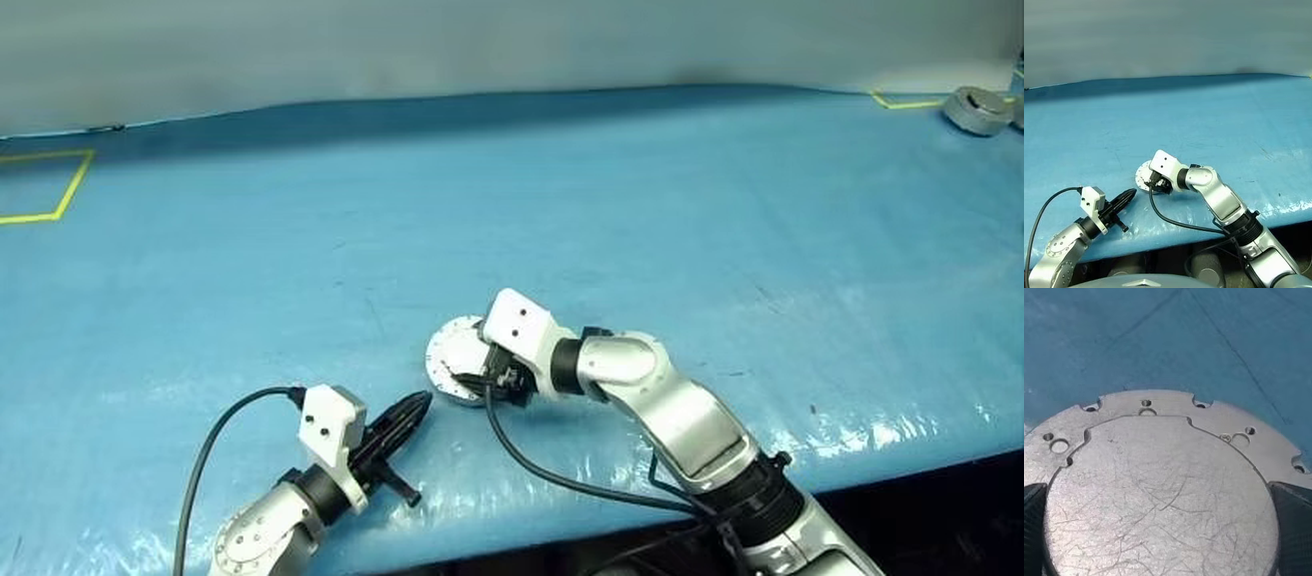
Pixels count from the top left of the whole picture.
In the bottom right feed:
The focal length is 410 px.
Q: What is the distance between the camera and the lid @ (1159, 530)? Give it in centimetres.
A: about 9.5 cm
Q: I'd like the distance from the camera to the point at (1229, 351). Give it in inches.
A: about 7.7 in
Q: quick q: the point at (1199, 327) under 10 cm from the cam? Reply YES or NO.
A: NO
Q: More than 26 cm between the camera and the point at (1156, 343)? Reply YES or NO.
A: NO
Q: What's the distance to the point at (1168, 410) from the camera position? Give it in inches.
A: about 4.9 in
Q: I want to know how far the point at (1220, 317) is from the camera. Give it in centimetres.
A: about 21.0 cm
